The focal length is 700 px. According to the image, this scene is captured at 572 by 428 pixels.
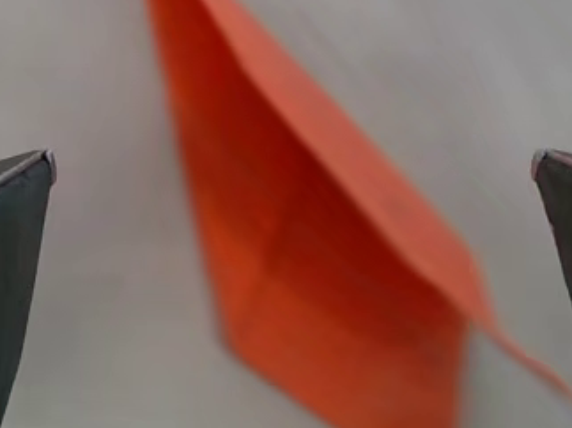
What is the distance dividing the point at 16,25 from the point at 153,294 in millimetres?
54

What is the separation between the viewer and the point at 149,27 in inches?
5.49

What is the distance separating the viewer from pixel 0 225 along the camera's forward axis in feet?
0.257

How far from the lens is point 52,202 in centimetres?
11.4

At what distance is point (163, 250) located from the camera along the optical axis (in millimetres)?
130

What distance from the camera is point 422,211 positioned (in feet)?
0.613

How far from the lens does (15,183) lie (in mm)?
84

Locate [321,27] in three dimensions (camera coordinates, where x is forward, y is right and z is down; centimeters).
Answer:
(18.2, 0.9, -5.0)

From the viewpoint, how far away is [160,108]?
5.39 inches

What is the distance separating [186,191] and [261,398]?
0.042 meters

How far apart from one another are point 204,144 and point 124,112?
0.019 metres

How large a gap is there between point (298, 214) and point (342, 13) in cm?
6.8

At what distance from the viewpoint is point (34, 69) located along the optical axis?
12.0 centimetres

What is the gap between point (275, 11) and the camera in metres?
0.169

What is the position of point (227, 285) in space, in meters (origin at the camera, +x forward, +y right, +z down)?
(0.139, -0.012, 0.014)

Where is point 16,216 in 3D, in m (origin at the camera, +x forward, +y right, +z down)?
(0.085, -0.033, 0.000)
